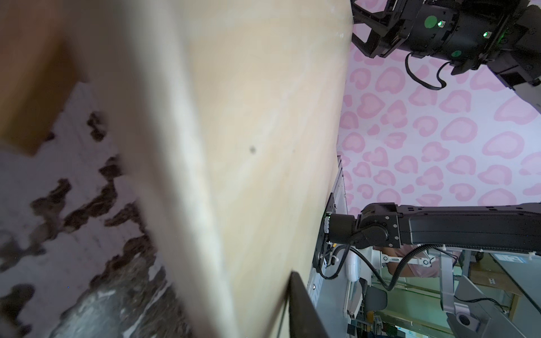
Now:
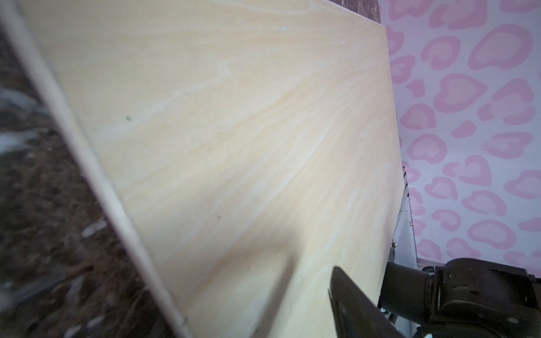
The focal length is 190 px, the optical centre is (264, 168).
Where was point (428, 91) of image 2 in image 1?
[354, 103]
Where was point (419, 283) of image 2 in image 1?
[349, 221]
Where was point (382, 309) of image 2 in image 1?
[329, 242]
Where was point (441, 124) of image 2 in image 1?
[361, 126]
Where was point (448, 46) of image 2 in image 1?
[364, 75]
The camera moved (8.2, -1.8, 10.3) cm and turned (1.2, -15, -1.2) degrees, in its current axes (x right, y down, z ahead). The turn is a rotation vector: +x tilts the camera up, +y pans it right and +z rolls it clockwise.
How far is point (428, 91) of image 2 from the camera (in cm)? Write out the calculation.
In image 1: (354, 103)
Lens distortion: small
Without the rotation = (354, 103) rotated by (-1.2, 15, 1.2) degrees = (426, 99)
Disparity in y = 99 - 91 = 8 px, too small to triangulate
Depth: about 41.7 cm
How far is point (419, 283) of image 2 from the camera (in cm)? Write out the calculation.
In image 1: (349, 221)
Lens distortion: small, but non-square pixels can throw off triangulation
Depth: about 24.5 cm
